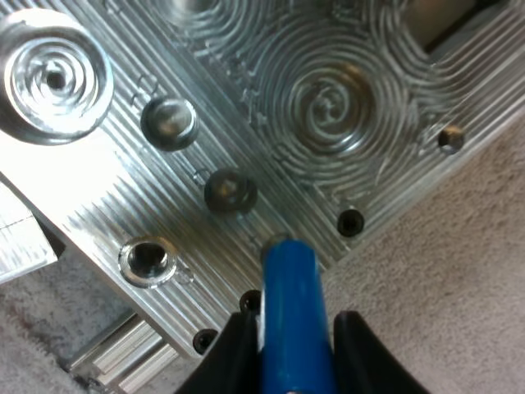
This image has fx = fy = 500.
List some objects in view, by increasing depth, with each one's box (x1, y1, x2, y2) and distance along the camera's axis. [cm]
- machined metal plate: [0, 0, 525, 356], 16.7 cm
- silver metal block: [0, 182, 57, 284], 19.2 cm

